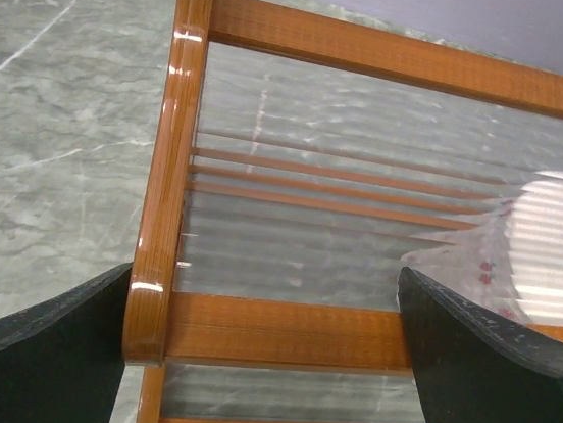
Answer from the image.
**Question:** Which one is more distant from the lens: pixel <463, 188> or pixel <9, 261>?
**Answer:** pixel <9, 261>

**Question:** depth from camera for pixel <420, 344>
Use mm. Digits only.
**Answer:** 125

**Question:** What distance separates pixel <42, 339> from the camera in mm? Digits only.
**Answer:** 88

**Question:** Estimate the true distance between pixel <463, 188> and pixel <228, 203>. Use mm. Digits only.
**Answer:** 101

